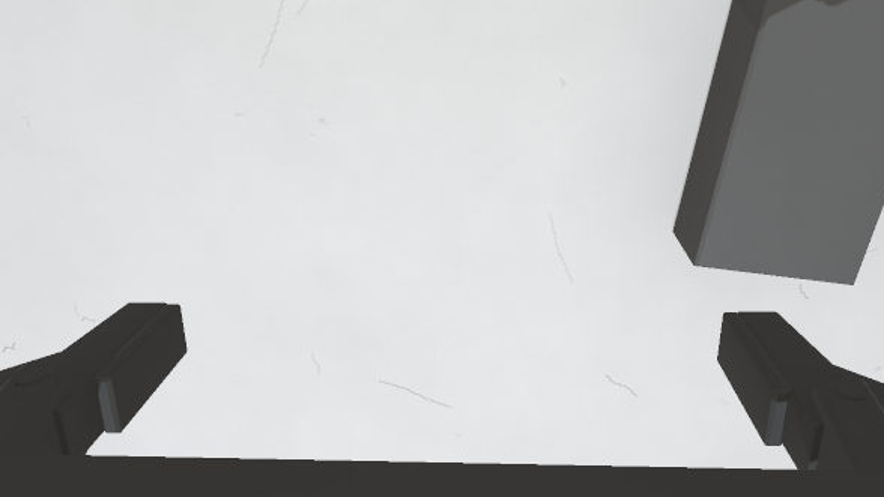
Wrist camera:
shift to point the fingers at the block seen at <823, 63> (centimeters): 8.6 right / 3.8 up
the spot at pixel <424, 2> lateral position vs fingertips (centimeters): 1.2 left
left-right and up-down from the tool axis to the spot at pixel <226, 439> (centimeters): 8.7 left / 9.7 down
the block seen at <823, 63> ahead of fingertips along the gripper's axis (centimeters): 6.3
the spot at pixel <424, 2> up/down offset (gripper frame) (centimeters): 5.1 up
